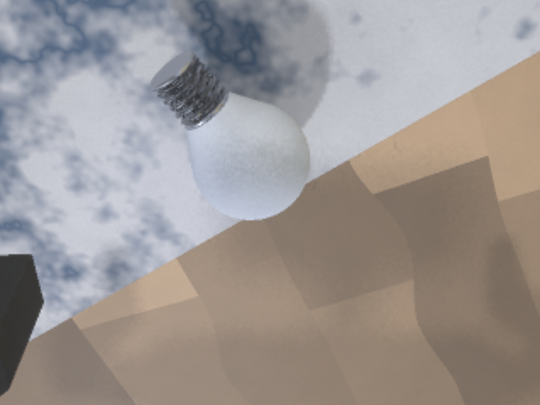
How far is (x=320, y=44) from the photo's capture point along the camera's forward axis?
0.20 m

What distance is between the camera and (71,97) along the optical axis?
20.6 centimetres

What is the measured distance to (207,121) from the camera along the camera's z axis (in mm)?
184

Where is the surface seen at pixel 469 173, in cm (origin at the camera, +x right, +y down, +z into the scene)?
(5.8, -0.8, 22.0)

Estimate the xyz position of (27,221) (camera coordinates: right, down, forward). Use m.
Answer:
(-0.072, 0.005, 0.229)

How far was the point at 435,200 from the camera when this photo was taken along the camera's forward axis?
0.23 m

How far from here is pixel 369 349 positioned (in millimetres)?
260

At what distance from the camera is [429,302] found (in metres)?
0.25

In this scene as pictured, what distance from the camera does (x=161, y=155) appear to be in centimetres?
21.5

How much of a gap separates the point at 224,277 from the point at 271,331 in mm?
28

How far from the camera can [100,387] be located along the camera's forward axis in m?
0.27
